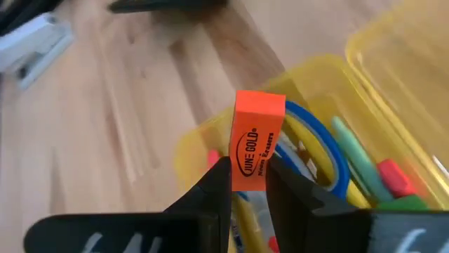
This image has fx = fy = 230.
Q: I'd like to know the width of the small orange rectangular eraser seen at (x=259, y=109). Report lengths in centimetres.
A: 1.8 cm
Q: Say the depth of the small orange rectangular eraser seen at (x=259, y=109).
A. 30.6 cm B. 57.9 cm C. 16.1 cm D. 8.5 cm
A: D
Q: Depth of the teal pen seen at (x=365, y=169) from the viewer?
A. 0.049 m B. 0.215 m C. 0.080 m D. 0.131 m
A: D
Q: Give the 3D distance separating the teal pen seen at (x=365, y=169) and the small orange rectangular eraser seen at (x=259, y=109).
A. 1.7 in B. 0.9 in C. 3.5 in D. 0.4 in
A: C
